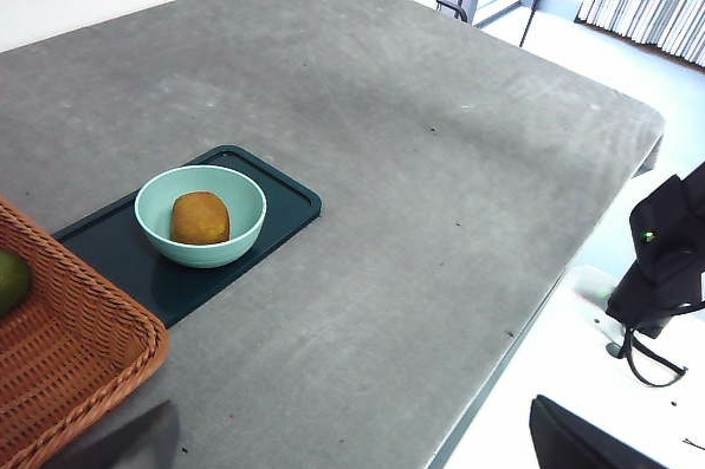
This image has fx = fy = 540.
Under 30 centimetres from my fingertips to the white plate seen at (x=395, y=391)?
No white plate in view, so I can't say.
